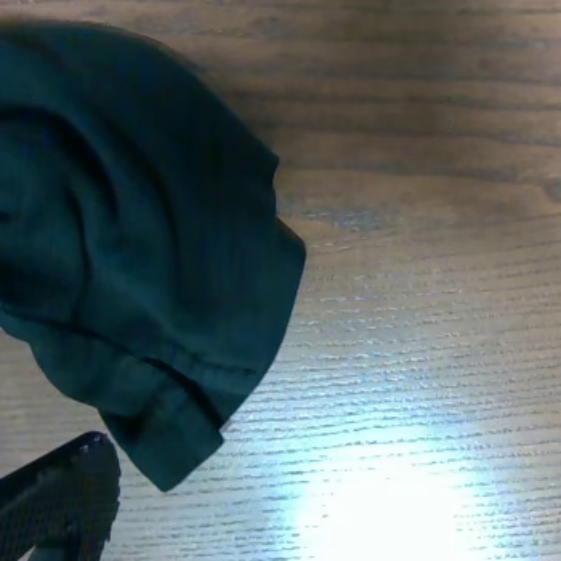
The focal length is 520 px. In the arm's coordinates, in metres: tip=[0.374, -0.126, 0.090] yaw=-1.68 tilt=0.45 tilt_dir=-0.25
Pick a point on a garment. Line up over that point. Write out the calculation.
Garment: at (56, 197)
Spot straight below the gripper: (333, 359)
Gap right in the image ≈ -0.088 m
Gap up in the image ≈ 0.056 m
Image right, in the arm's axes = (cos(yaw), sin(yaw)) = (cos(-1.68), sin(-1.68)) = (-0.109, -0.994)
Image up, in the arm's axes = (-sin(yaw), cos(yaw)) = (0.994, -0.109)
Move = gap right × image right + gap up × image up = -0.088 × (-0.109, -0.994) + 0.056 × (0.994, -0.109) = (0.065, 0.081) m
Goal = tip + move = (0.374, -0.126) + (0.065, 0.081) = (0.439, -0.045) m
Distance to move = √(0.065² + 0.081²) = 0.104 m
Already lined up (within 0.02 m)? 0.104 ≥ 0.02, so no
